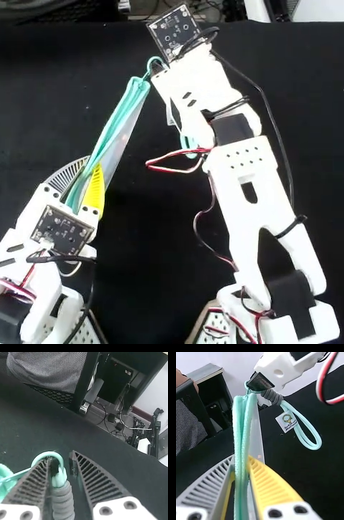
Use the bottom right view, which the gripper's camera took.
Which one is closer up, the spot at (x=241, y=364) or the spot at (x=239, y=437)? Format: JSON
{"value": "spot at (x=239, y=437)"}

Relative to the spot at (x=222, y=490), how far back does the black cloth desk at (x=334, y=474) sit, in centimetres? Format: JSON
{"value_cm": 21.3}

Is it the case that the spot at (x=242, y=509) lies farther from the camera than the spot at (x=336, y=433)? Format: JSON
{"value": false}

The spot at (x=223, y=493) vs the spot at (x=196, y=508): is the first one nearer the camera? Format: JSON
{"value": false}

